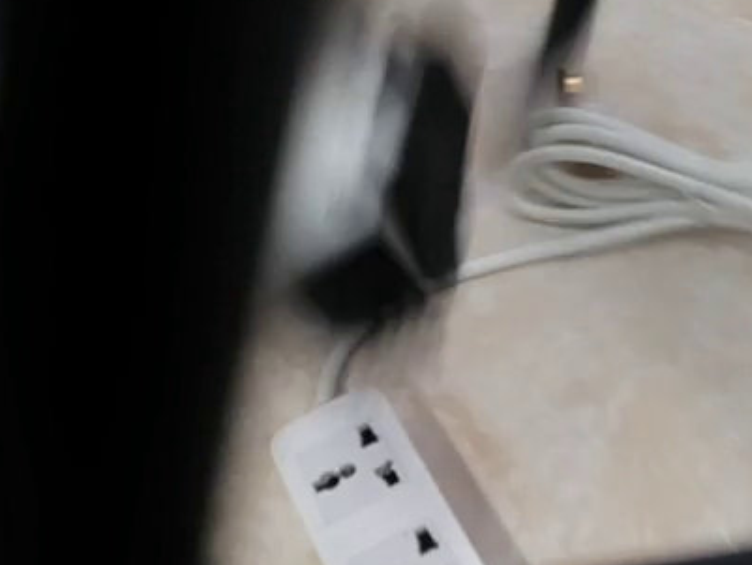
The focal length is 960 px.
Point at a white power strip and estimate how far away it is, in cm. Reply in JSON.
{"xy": [389, 537], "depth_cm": 33.2}
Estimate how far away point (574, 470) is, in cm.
36.8
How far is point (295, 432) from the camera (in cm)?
36.2
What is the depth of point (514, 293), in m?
0.426
